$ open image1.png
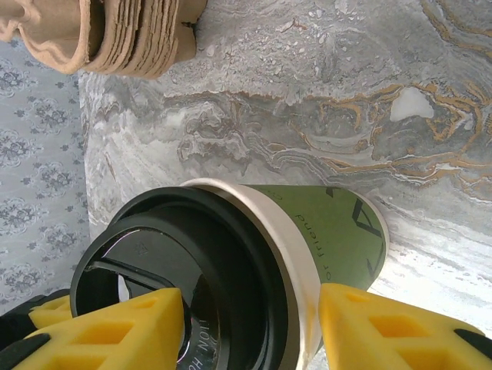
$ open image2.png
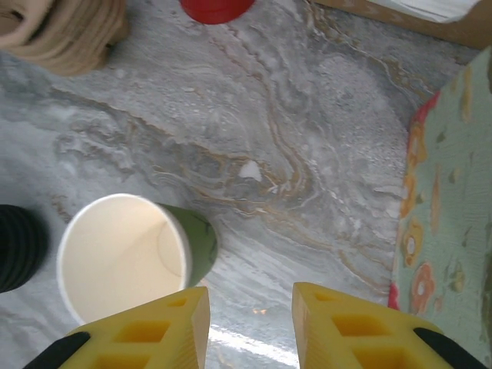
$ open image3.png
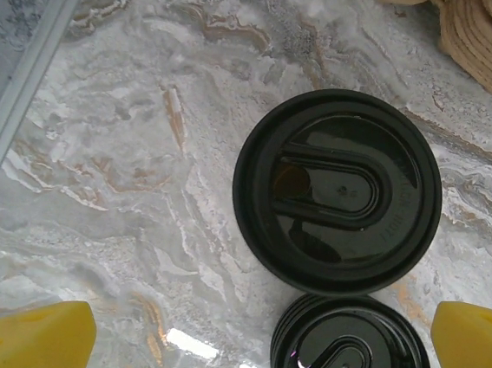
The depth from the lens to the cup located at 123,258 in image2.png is 0.243 m.
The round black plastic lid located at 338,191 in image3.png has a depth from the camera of 0.134 m.
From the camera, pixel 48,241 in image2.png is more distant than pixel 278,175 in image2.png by 0.047 m.
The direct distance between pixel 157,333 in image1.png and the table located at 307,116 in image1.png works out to 0.169 m.
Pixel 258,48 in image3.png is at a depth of 0.269 m.
